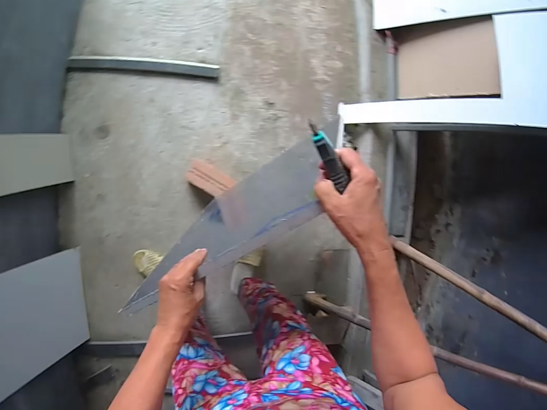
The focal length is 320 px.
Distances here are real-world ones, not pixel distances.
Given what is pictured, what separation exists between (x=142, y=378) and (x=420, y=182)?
1441mm

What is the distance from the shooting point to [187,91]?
100.4cm

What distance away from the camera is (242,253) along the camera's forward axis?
1.407ft

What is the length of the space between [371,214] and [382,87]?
0.84 meters

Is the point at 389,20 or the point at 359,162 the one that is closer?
the point at 359,162

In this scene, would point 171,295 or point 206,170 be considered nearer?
point 171,295

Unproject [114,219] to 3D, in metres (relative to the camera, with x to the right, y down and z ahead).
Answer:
(-0.556, 0.047, 1.032)

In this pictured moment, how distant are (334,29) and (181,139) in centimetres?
69.8

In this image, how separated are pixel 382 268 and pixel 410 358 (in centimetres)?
12.0

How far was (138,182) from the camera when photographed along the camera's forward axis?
3.353 feet

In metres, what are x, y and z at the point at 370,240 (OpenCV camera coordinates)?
(0.106, 0.038, 0.339)

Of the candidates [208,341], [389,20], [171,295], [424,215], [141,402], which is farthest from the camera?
[424,215]

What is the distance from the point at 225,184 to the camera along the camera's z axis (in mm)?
1034

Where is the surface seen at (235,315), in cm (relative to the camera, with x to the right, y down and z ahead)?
(-13.8, 40.2, 112.0)

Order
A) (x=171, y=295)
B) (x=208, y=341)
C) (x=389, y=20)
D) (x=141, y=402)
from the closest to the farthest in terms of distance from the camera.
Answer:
(x=141, y=402), (x=171, y=295), (x=208, y=341), (x=389, y=20)

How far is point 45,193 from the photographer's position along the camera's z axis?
84.1 centimetres

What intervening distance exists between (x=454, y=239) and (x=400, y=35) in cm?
88.3

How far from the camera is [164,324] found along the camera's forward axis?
1.376 ft

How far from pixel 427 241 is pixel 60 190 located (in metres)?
1.53

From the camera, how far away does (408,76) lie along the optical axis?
0.97 meters

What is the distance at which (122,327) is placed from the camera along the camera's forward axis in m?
1.04

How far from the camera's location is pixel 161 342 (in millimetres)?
401

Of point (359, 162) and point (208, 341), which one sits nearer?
point (359, 162)
